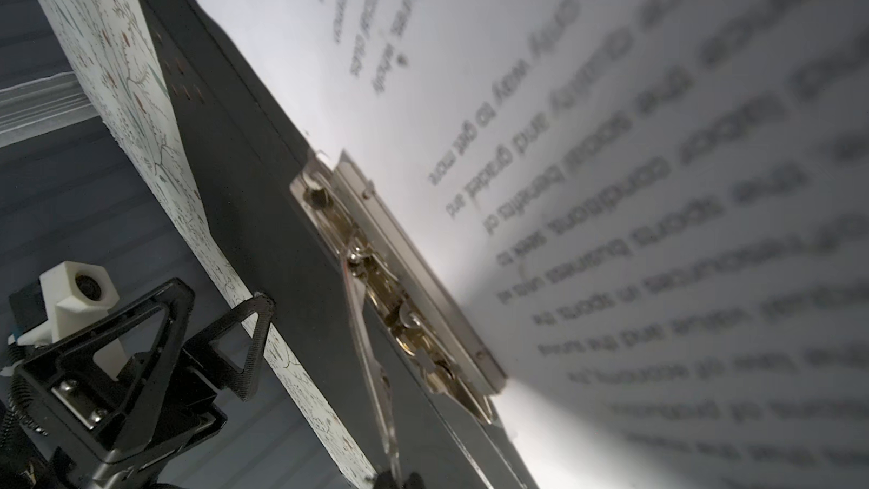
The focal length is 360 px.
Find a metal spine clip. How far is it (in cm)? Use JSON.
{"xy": [429, 328], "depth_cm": 10.4}
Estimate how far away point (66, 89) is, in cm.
56.5
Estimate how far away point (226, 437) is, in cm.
61.6
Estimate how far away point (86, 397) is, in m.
0.178
